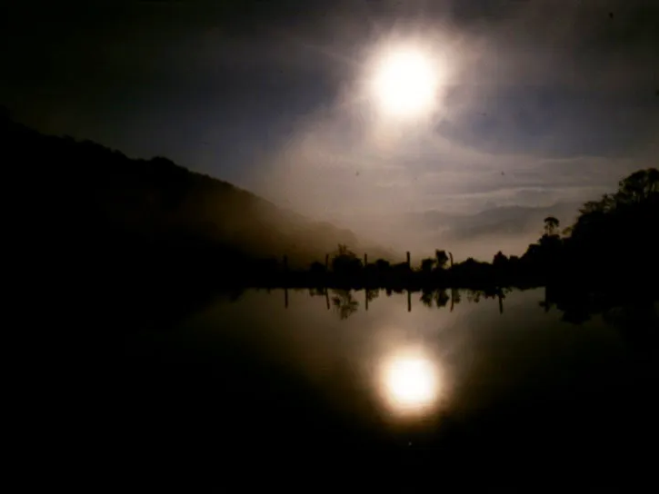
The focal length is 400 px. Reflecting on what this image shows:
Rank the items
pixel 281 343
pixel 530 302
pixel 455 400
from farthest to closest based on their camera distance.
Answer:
pixel 530 302 > pixel 281 343 > pixel 455 400

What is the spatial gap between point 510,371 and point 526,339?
5.08 metres

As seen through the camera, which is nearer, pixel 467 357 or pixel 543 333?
pixel 467 357

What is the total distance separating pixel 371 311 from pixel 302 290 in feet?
65.5

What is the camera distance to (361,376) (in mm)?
11102

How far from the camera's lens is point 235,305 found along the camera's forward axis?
93.2ft

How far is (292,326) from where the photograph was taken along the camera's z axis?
19760mm

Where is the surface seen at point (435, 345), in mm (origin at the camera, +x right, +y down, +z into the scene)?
(4044, 3748, 15007)

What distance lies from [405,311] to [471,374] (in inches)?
580

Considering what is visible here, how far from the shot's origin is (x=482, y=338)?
1615 centimetres

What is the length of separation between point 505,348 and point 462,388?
5.18 meters

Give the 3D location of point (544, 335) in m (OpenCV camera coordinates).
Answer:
(8.88, 3.65, 16.12)

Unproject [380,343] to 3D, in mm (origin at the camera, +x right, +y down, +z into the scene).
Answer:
(2003, 3806, 15599)

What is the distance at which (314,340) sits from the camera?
16264 millimetres

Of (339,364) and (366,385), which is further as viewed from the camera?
(339,364)

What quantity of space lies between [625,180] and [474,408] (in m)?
72.5

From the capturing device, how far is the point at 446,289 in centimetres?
4338

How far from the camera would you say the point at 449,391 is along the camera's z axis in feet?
31.8

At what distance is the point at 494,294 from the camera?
3531 centimetres

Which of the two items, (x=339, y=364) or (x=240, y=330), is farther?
(x=240, y=330)

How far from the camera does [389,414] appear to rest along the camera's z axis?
8393mm

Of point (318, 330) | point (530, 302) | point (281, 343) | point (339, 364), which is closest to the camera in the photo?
point (339, 364)

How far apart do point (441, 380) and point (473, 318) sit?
39.6 feet
